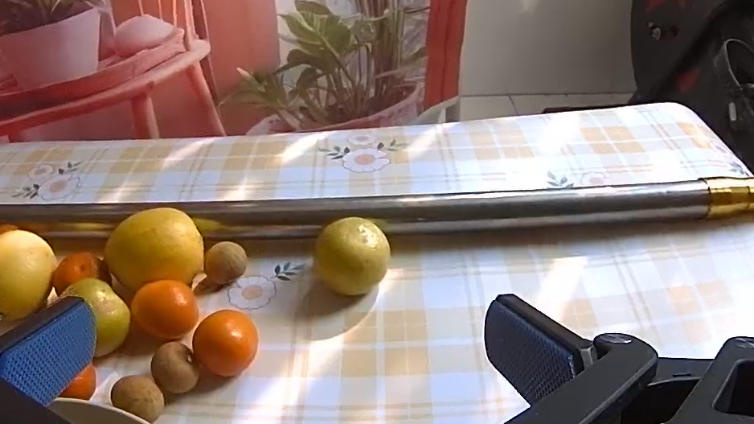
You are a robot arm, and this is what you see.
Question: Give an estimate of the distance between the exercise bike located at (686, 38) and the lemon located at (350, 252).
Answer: 99.7 centimetres

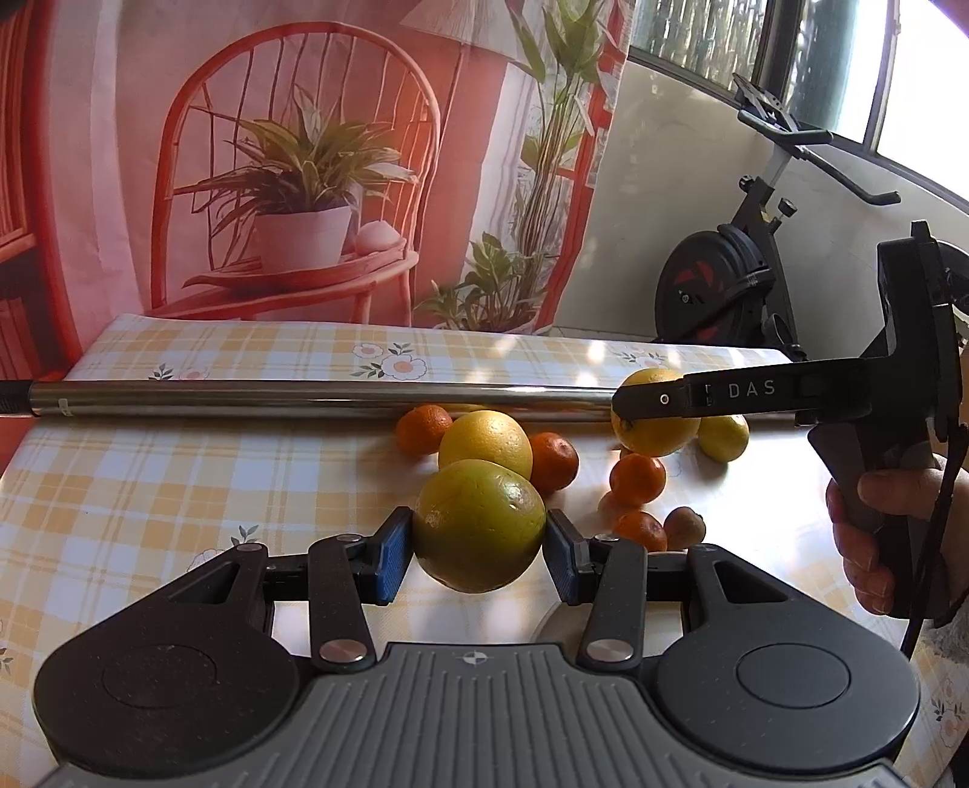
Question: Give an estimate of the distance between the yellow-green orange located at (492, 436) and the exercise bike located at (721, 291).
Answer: 118.5 centimetres

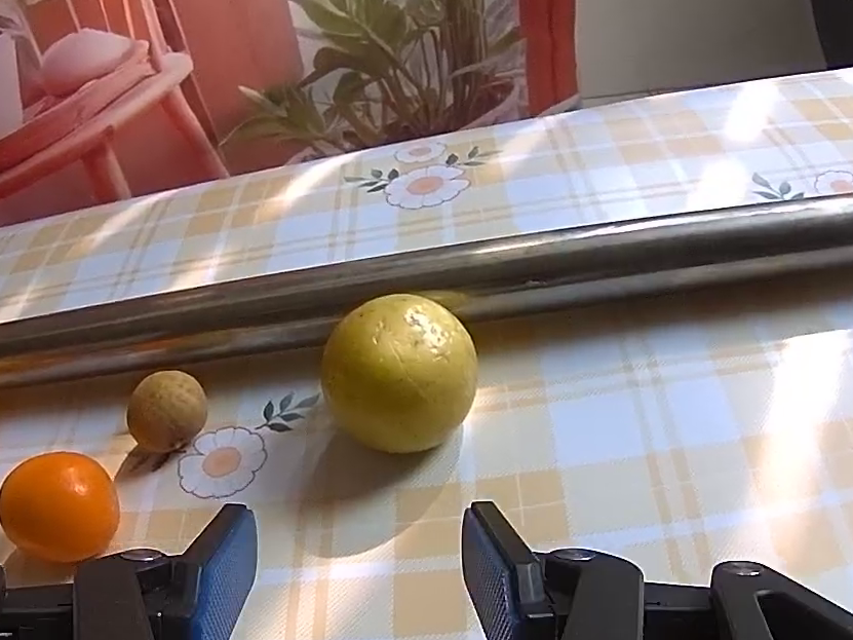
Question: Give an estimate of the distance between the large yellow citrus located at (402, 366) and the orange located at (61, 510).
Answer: 11.1 centimetres

